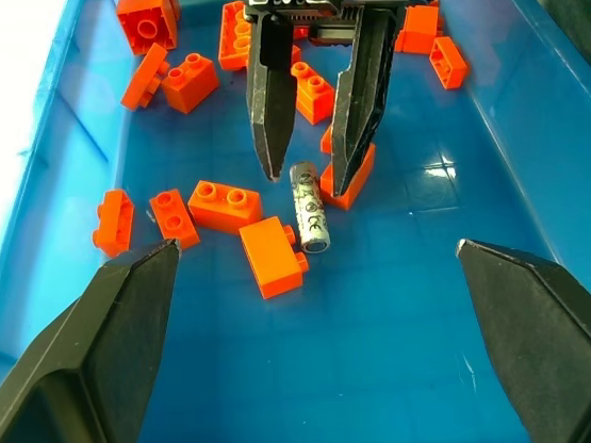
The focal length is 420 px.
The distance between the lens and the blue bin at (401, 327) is 7.1 inches.
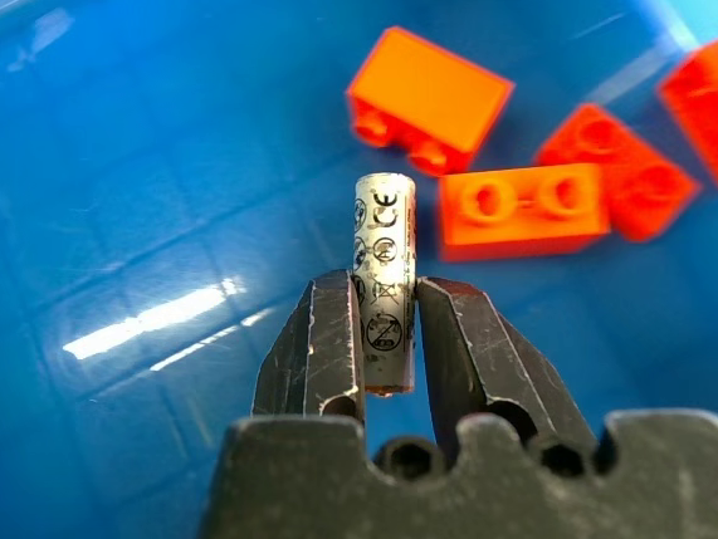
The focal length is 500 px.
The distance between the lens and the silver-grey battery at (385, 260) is 4.4 inches.
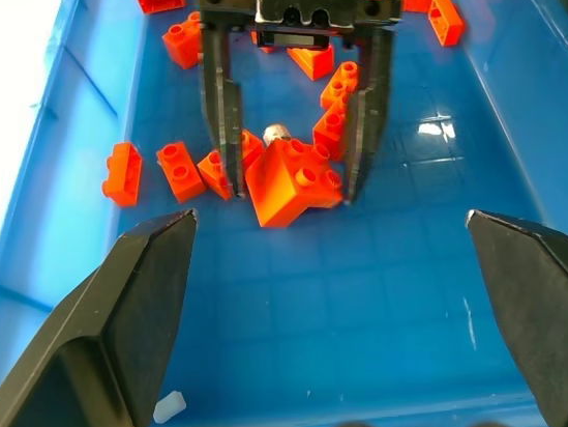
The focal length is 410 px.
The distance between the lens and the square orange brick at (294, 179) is 7.2 inches.
